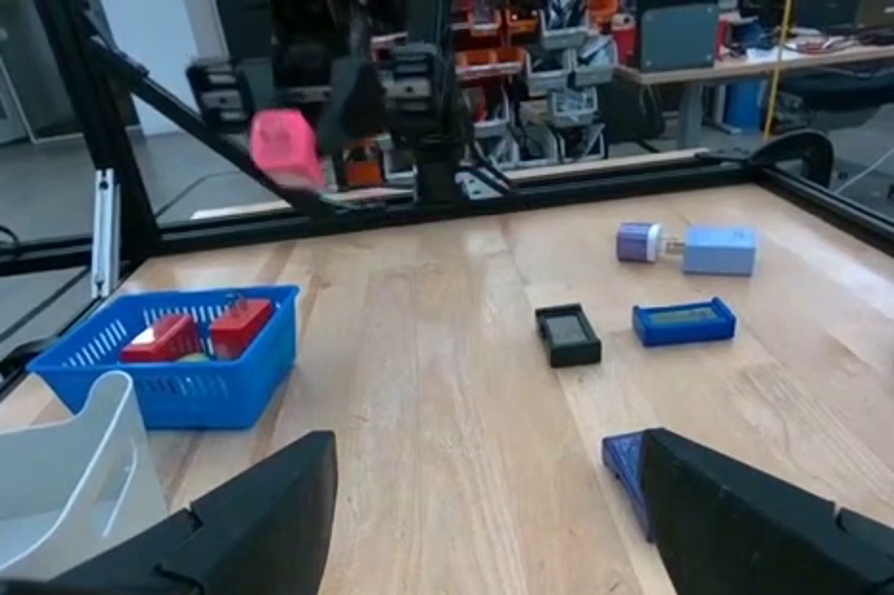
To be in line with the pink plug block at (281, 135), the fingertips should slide 4.0 inches to the left.
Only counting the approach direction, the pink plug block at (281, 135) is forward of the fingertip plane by 12.1 inches.
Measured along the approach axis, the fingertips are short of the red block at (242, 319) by 11.5 inches.
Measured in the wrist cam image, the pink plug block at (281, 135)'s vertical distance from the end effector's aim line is 1.7 inches up.
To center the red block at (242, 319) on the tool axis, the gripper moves 5.3 inches to the left and 2.8 inches down.
